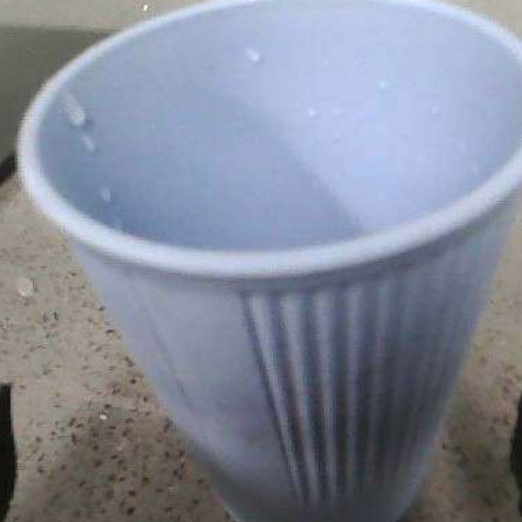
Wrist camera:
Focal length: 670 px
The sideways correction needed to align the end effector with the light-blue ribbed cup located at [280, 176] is 0.2 centimeters right.
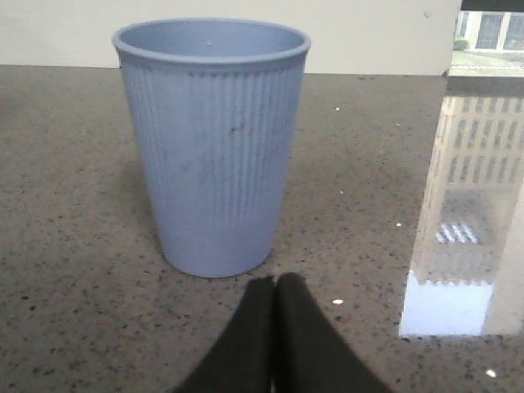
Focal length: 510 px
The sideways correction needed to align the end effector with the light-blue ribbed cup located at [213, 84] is 2.3 centimeters left.
